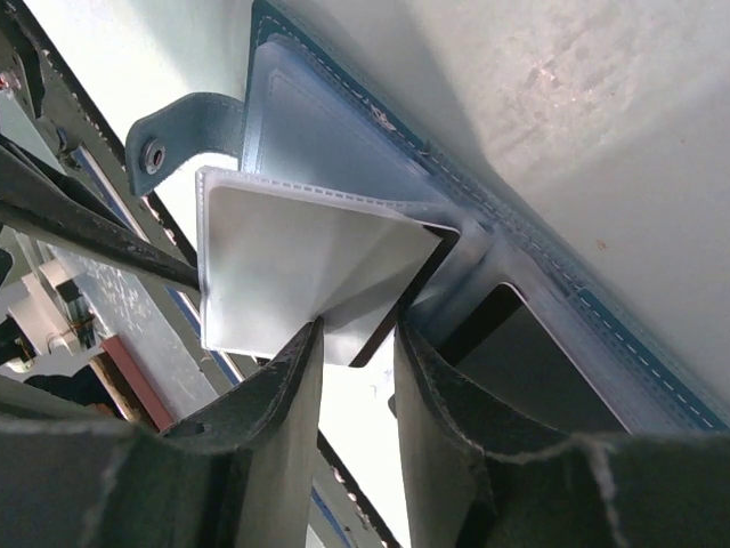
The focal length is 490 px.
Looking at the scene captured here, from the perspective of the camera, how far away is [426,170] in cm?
10.7

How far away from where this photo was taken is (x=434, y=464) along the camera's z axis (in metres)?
0.083

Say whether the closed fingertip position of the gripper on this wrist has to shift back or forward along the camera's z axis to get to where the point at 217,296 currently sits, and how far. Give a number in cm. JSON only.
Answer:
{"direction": "back", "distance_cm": 2.1}

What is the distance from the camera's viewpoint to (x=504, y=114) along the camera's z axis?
0.093m

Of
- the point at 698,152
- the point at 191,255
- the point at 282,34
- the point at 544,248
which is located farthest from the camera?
the point at 191,255

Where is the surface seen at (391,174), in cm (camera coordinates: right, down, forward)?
(0.6, -2.2, 11.1)

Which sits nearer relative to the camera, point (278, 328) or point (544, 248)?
point (544, 248)

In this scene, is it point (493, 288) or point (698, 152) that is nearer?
point (698, 152)

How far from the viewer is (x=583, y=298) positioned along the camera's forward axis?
3.85 inches

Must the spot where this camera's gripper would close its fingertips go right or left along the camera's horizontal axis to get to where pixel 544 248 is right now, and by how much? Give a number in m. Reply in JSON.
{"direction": "right", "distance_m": 0.038}

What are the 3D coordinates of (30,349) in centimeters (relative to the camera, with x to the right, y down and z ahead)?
(-63.0, 14.3, 91.5)

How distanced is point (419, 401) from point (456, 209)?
4.1 centimetres

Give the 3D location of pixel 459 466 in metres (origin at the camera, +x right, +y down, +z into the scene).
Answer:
(0.012, 0.025, 0.063)

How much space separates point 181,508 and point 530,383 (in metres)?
0.091

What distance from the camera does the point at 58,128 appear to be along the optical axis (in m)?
0.324

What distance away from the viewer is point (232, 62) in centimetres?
14.9

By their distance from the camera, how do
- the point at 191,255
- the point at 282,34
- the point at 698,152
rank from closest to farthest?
the point at 698,152
the point at 282,34
the point at 191,255

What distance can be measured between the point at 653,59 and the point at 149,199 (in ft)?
0.859

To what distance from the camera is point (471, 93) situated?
0.096 m

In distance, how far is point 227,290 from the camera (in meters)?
0.126

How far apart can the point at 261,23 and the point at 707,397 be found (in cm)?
12.9

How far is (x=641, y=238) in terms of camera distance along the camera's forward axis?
0.086 metres

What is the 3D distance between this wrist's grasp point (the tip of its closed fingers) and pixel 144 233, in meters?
0.218

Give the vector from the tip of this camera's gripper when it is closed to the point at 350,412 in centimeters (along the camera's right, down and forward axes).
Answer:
(-0.4, 4.5, 7.1)

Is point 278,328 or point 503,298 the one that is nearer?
point 503,298

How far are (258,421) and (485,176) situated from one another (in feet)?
0.216

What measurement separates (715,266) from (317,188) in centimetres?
7.2
